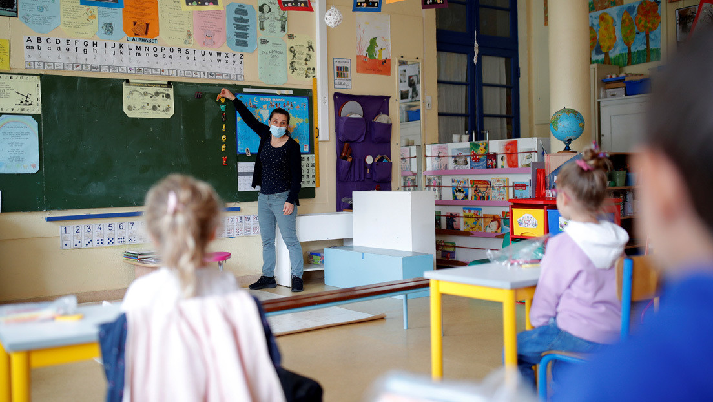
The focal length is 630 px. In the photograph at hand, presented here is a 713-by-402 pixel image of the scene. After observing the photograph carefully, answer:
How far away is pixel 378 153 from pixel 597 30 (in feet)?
12.1

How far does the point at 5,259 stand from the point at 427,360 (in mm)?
3452

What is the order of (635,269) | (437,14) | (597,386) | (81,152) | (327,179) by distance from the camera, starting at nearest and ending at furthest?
(597,386) < (635,269) < (81,152) < (327,179) < (437,14)

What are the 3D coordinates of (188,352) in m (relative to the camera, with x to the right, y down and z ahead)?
(-0.39, 0.35, 1.46)

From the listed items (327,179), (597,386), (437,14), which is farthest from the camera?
(437,14)

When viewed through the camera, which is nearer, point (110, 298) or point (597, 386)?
point (597, 386)

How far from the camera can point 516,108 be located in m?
8.67

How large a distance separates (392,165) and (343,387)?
13.4 feet

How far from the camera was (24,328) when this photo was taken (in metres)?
1.73

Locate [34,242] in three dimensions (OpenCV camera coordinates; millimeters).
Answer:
(-2543, 329, 4957)

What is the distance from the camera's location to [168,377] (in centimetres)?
146

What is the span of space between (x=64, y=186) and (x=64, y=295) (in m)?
0.89

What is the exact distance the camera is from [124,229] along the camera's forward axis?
5324 millimetres

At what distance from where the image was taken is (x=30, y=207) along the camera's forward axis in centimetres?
491

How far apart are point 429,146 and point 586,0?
2.13 meters

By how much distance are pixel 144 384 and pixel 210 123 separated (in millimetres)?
4399

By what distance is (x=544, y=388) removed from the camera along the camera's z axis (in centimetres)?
250

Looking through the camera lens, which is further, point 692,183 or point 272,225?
point 272,225

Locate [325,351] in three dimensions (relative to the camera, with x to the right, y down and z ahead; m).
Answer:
(-0.18, 0.87, 3.62)

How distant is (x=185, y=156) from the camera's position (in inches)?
218

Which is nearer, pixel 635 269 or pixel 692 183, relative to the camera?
pixel 692 183

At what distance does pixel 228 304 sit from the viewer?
5.08 ft

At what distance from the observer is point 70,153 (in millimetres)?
5035
